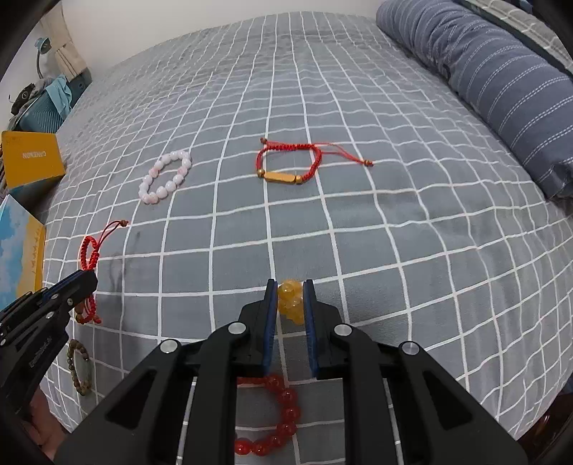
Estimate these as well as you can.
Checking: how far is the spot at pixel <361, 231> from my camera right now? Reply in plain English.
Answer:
About 0.176 m from the camera.
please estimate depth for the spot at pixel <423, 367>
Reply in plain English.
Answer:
Looks like 0.049 m.
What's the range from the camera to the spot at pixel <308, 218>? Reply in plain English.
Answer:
About 0.184 m from the camera.
